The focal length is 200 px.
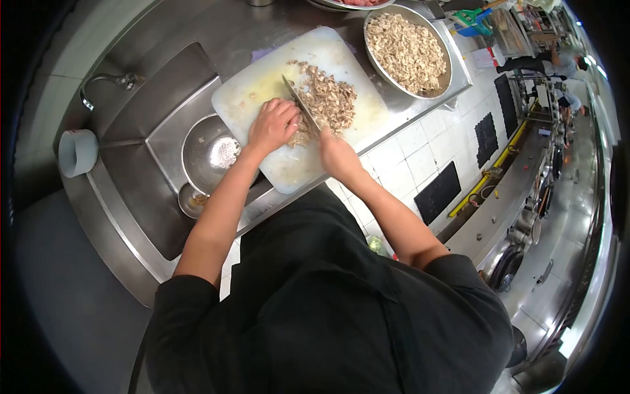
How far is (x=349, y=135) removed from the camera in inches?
20.92

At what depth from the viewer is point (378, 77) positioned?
52.5 cm

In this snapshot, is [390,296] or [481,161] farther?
[481,161]

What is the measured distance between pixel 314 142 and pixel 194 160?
538 mm

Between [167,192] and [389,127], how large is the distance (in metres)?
0.952

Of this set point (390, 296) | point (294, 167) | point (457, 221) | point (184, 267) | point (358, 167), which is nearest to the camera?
point (390, 296)

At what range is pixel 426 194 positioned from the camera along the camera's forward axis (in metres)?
1.684

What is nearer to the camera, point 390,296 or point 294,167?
point 390,296

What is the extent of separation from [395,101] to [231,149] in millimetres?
679

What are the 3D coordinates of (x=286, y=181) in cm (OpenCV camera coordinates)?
(-8.4, -2.2, 52.3)

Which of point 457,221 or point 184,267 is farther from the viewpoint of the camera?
point 457,221

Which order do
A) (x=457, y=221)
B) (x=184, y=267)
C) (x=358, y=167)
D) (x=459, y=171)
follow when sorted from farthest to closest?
(x=457, y=221) > (x=459, y=171) > (x=358, y=167) > (x=184, y=267)

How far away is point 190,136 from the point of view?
0.674m

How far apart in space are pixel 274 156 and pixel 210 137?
1.499 ft

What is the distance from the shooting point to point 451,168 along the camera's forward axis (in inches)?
67.50

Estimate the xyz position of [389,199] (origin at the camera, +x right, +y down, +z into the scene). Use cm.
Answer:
(14.2, 1.9, 38.4)

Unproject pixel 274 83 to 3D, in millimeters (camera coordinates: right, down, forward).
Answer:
(-112, -272, 455)

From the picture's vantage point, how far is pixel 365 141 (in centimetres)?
55.2

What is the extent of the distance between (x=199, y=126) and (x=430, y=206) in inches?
75.84

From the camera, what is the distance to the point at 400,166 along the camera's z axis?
1.598 m

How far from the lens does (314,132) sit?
51.0 centimetres

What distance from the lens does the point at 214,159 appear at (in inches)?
31.33

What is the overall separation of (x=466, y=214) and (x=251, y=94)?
253.1cm
